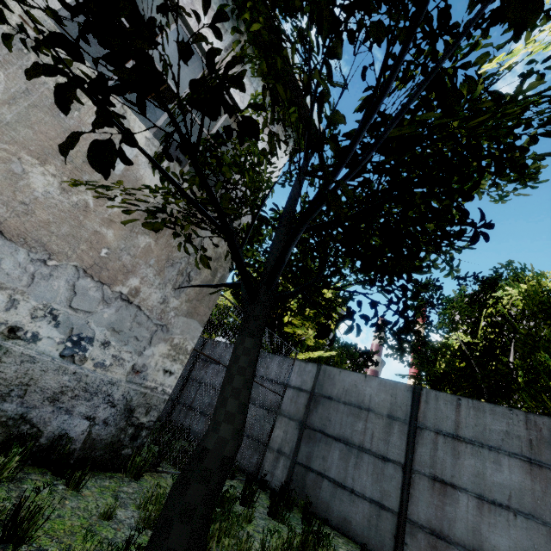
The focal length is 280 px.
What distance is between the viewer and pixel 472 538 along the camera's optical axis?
17.8 ft

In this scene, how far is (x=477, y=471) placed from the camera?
5.86 metres

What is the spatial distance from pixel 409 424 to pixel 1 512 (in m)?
7.49

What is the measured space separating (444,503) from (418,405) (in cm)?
192

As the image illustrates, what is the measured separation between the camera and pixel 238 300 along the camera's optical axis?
12172mm

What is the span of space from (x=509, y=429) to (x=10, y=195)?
32.4 ft

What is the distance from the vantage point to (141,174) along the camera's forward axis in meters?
5.04

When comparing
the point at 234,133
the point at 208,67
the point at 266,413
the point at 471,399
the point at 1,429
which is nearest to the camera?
the point at 208,67

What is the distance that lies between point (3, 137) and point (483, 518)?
10.3m

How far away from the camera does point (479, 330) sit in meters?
11.0

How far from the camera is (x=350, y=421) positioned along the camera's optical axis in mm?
7613

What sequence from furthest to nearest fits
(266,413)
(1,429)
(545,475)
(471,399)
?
(266,413)
(471,399)
(545,475)
(1,429)

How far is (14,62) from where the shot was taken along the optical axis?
12.0ft

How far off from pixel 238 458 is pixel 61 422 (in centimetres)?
617

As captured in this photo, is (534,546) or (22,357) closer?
(22,357)

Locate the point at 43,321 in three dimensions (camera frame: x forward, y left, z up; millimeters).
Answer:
(3943, 3321, -659)

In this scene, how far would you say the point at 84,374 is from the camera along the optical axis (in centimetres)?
436

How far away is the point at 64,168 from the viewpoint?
4109 mm

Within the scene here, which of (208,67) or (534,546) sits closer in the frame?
(208,67)

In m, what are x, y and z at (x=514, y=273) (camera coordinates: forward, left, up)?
(12.80, -11.10, 0.10)

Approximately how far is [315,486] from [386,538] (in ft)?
6.01

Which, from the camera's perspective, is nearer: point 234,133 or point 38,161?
point 38,161

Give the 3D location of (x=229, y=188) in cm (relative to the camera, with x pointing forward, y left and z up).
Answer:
(618, 103, 194)
